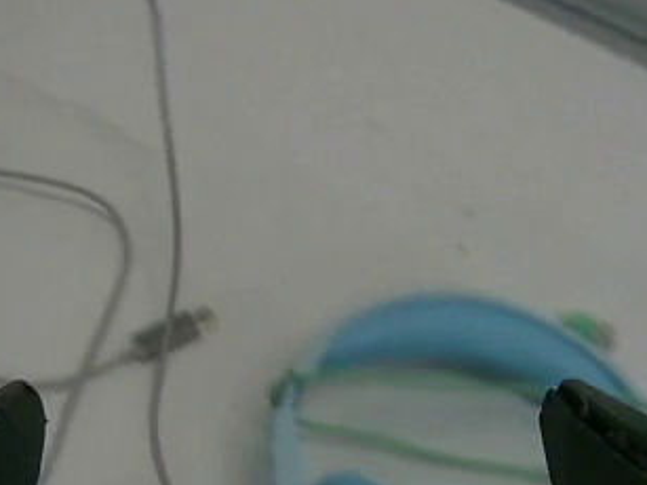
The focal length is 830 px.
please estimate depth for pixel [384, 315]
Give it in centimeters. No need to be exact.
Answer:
40 cm
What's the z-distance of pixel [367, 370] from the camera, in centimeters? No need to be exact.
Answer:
44 cm
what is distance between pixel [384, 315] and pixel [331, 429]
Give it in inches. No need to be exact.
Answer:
3 in
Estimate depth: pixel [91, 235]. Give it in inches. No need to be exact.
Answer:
19 in
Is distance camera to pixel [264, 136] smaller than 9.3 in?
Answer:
no
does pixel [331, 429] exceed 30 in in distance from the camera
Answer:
no
